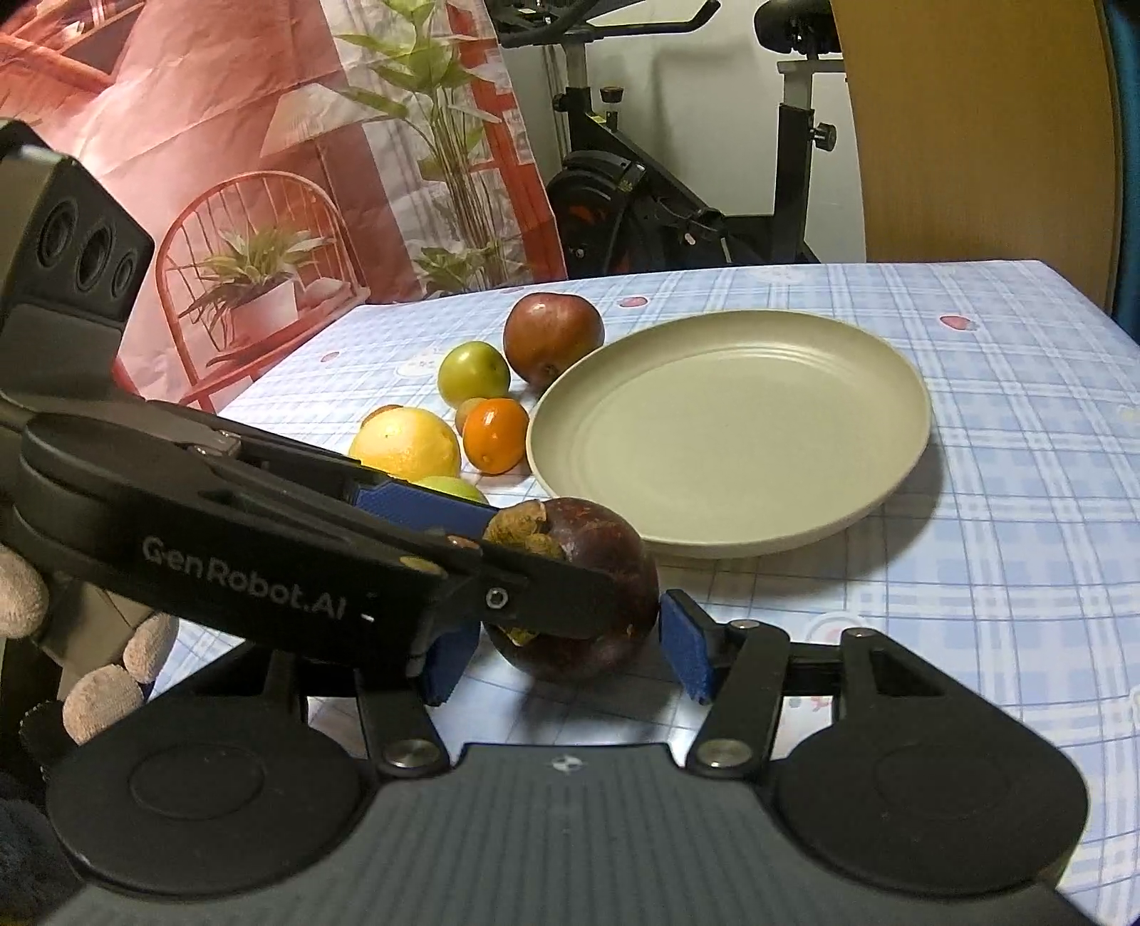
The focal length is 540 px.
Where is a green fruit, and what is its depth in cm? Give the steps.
Position in the image: (472, 371)
Edge pixels: (437, 380), (507, 364)
Span in the image = √((507 − 437)² + (380 − 364)²) = 72 px
Physical span ≈ 4.7 cm
Distance from the camera = focal length × physical span ÷ span in the image = 540 × 4.7 ÷ 72 = 35.2 cm
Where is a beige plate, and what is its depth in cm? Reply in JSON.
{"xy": [726, 432], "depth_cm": 27.1}
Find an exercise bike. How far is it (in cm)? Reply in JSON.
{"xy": [623, 214], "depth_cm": 119.4}
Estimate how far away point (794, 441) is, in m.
0.25
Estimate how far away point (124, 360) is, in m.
0.77
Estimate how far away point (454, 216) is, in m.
1.12
